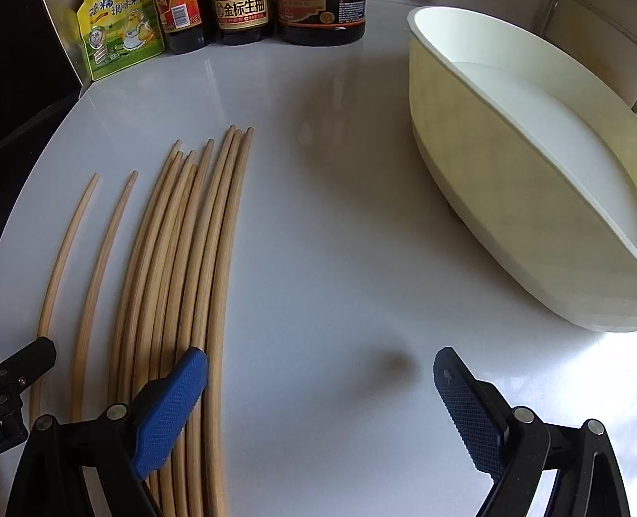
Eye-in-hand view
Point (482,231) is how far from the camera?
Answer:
0.126 metres
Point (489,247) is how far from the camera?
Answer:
0.128 metres
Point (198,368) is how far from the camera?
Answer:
0.100 metres
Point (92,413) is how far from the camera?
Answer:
0.103 metres
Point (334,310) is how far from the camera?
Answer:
0.131 metres
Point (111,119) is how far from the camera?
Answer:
0.213 metres
